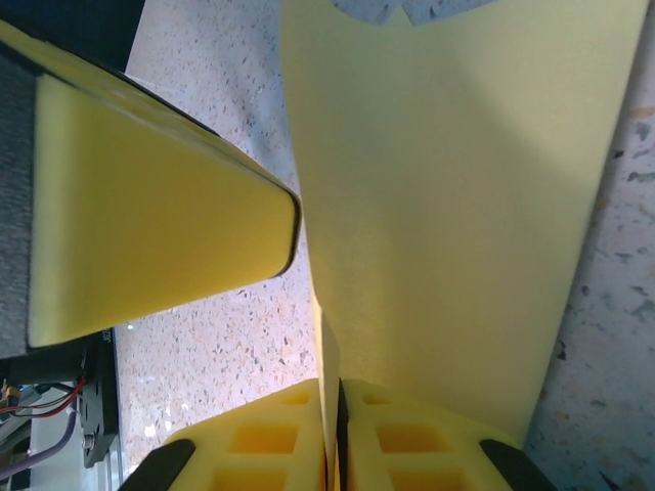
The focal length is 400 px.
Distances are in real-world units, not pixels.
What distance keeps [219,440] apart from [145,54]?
424mm

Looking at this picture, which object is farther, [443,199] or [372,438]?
[443,199]

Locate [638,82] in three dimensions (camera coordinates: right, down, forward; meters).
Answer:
(0.055, -0.030, 0.070)

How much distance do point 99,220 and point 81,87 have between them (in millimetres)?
17

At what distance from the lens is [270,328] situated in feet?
0.500

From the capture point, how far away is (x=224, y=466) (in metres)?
0.057

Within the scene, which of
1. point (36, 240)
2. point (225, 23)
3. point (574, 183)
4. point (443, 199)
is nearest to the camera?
point (36, 240)

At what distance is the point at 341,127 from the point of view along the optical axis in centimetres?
13.3

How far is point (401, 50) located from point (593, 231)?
2.87 inches

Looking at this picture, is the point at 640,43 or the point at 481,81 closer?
the point at 640,43

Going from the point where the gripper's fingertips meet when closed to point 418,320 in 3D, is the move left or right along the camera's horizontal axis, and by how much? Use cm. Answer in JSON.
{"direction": "right", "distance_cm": 2.1}

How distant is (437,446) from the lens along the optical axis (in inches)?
2.60

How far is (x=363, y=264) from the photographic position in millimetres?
117

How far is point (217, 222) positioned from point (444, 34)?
0.263 feet

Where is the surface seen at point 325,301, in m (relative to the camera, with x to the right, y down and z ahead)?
(-0.001, 0.016, 0.125)

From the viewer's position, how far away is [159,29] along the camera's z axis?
1.176 feet

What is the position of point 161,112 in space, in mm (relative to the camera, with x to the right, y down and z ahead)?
(-35, -29, 83)

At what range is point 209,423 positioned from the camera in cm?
6.8

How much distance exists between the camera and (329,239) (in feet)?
0.431

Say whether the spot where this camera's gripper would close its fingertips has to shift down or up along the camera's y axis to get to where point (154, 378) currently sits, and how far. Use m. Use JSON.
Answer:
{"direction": "down", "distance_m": 0.046}

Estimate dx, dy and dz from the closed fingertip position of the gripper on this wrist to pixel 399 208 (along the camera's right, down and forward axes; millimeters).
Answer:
(18, -46, 16)

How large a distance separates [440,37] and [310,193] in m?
0.064

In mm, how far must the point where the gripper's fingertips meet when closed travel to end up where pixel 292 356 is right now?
49

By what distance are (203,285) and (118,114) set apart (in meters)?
0.027

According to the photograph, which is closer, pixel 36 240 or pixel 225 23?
pixel 36 240

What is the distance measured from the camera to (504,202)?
0.086 metres

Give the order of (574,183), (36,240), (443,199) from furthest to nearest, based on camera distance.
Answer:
(443,199)
(574,183)
(36,240)
